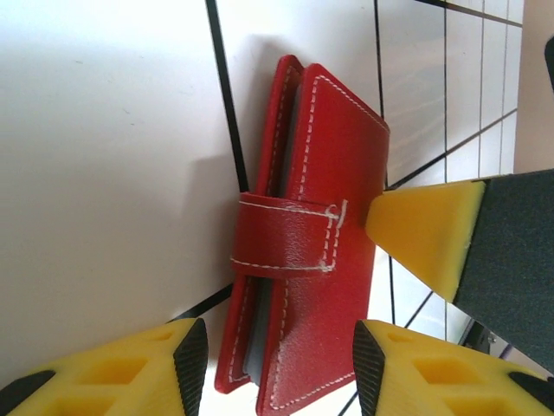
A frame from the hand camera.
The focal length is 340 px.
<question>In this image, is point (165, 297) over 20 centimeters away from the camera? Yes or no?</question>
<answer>no</answer>
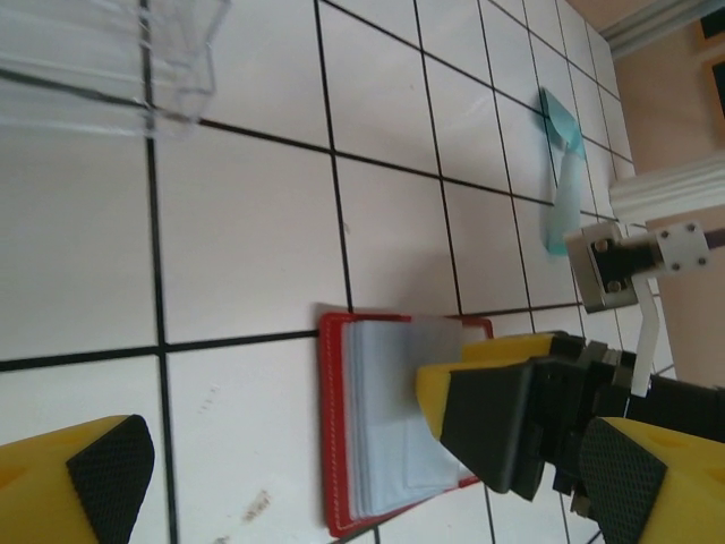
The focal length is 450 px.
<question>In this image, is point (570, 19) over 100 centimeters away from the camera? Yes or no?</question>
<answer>no</answer>
